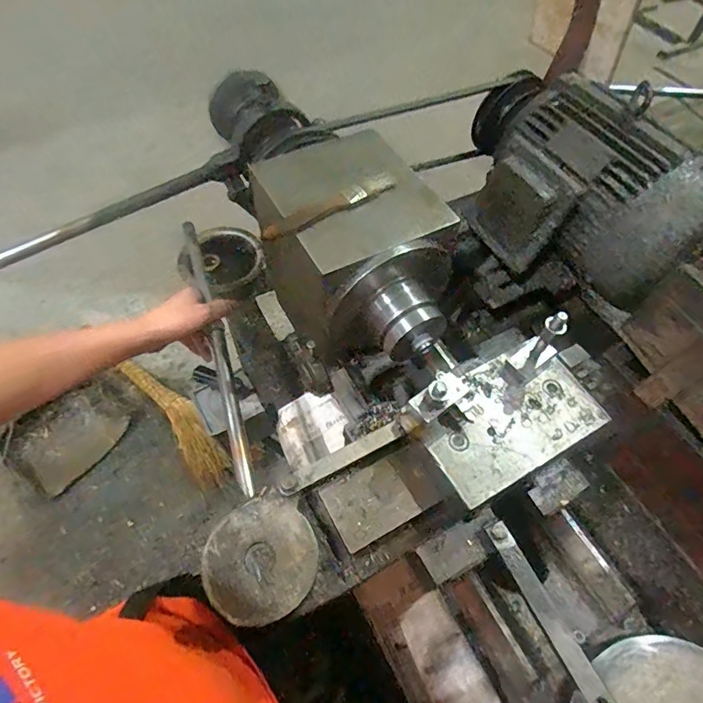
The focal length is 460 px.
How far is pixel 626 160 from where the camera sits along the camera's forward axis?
55.4cm

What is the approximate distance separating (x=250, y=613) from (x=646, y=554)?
502 mm

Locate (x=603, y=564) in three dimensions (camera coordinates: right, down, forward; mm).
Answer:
(251, 212, 458)

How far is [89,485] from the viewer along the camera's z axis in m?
1.327

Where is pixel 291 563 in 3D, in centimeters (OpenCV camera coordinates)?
(-5.3, 18.6, 40.4)

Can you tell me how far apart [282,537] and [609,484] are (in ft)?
1.463

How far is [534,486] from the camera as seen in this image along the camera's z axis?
47.8 centimetres

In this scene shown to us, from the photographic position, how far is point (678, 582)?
566 mm

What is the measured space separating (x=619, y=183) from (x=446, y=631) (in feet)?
1.821

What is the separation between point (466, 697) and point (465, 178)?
2.438 feet

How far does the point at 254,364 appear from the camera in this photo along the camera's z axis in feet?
2.412

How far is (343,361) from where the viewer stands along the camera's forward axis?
55.3cm

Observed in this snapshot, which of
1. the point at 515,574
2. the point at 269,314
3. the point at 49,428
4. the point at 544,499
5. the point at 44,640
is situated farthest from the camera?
the point at 49,428

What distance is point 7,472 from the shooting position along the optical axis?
52.41 inches

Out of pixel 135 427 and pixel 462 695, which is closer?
pixel 462 695

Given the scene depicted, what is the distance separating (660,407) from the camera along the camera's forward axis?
1.608 feet

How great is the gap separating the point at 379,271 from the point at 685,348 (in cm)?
31.5

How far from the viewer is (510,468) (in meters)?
0.427

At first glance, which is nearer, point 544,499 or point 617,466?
point 544,499

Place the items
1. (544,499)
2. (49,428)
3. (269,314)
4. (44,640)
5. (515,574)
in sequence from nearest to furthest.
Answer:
(44,640) → (515,574) → (544,499) → (269,314) → (49,428)

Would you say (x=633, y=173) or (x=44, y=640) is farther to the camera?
(x=633, y=173)

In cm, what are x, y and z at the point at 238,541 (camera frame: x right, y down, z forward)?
(-10.2, 17.2, 41.7)

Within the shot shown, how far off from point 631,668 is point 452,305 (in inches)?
19.57
